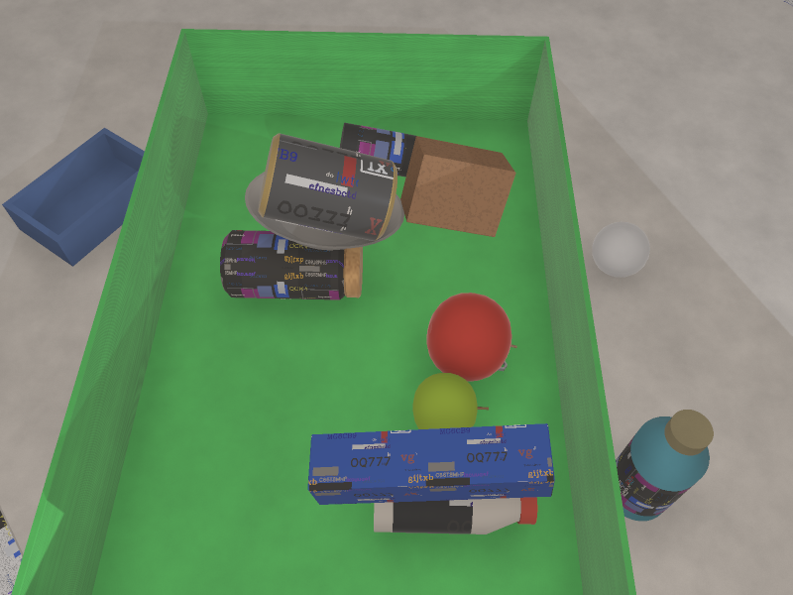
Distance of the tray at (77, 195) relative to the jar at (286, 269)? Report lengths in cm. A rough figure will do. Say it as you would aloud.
twenty-nine centimetres
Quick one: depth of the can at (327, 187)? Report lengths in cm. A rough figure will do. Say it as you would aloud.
fifty-nine centimetres
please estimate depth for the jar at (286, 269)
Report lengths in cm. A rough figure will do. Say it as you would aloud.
sixty-six centimetres
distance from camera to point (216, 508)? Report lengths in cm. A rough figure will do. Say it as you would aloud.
sixty centimetres
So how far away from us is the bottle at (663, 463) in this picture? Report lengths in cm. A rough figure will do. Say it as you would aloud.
fifty-one centimetres
